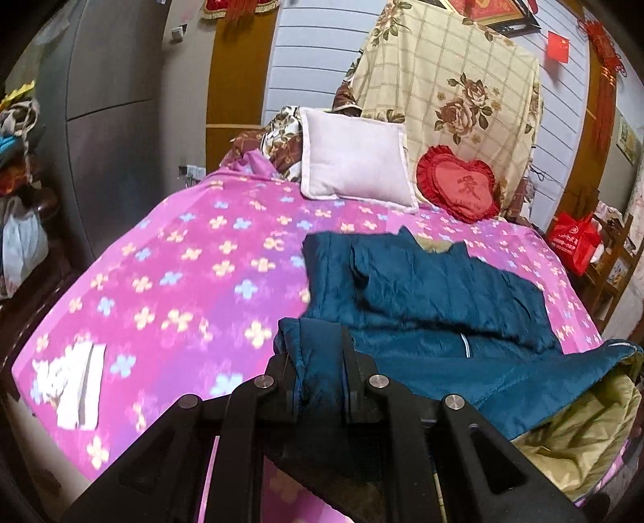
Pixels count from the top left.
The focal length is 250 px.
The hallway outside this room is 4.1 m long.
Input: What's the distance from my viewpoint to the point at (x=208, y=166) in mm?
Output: 1216 millimetres
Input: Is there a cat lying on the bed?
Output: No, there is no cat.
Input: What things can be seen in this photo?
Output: A bed with a floral sheet, a pale pillow, a red heart-shaped cushion, a blue padded jacket, a white cloth, a floral cloth, a red bag and a grey cabinet are in view.
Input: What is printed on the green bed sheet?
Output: The bed sheet is pink, not green, and it is printed with small flowers.
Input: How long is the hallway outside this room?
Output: 4.1 m
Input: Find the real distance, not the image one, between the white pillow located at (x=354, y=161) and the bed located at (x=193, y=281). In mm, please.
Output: 609 millimetres
